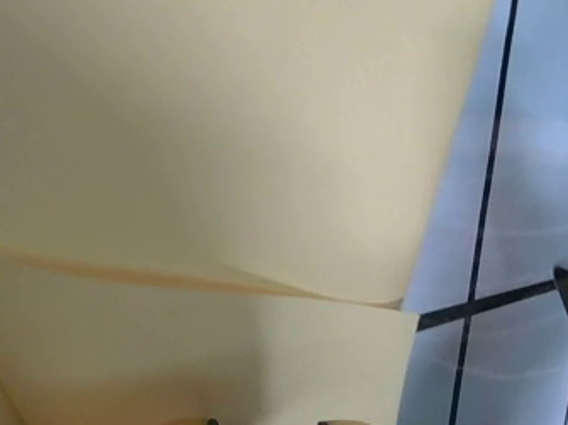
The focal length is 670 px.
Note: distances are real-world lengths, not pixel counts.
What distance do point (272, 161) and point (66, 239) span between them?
36mm

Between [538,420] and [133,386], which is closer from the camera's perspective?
[133,386]

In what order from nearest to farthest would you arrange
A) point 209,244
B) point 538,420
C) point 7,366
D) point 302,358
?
point 7,366 < point 209,244 < point 302,358 < point 538,420

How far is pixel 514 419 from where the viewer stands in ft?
0.676

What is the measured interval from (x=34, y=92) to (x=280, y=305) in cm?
5.3

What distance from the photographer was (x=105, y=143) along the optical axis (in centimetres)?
7.8

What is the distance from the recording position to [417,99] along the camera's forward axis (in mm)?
131

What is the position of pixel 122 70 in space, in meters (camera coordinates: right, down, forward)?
(-0.019, -0.017, 0.079)

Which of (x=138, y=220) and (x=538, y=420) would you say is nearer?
(x=138, y=220)

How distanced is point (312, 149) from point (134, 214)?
0.036 m

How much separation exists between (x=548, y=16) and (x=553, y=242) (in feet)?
0.226

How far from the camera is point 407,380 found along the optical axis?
148mm

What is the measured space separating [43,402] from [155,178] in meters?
0.030

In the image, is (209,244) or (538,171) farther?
(538,171)

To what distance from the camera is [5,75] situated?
6.8 centimetres

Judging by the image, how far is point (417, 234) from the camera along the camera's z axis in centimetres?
14.0

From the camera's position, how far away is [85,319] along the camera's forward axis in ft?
0.261

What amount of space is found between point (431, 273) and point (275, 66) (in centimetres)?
6.9

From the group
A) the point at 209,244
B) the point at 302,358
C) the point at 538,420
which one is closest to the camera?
the point at 209,244

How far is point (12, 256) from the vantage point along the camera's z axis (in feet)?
0.235

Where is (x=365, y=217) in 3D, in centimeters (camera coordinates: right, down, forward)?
(1.5, 0.1, 12.4)

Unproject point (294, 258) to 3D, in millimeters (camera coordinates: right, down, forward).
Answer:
(2, 7, 109)

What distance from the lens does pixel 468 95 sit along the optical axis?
0.485 feet
